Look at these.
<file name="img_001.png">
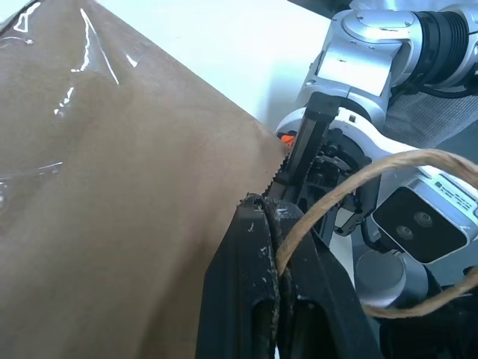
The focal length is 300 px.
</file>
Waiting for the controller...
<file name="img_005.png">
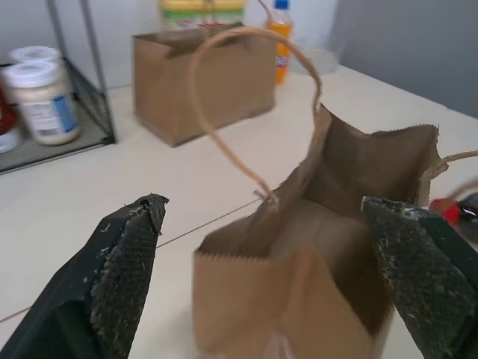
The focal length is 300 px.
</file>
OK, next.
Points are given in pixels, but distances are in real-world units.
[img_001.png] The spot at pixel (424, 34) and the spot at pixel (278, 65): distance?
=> 6.6 inches
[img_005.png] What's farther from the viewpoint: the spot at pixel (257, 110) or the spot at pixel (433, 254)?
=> the spot at pixel (257, 110)
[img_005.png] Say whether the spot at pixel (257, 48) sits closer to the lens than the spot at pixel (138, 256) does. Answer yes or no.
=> no
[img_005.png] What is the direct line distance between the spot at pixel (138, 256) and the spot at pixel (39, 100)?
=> 15.2 inches
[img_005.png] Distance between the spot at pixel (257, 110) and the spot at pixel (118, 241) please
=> 18.6 inches
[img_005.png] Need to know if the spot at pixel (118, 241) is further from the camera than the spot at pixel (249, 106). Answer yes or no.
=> no
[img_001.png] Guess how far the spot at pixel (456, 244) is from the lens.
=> 5.4 inches
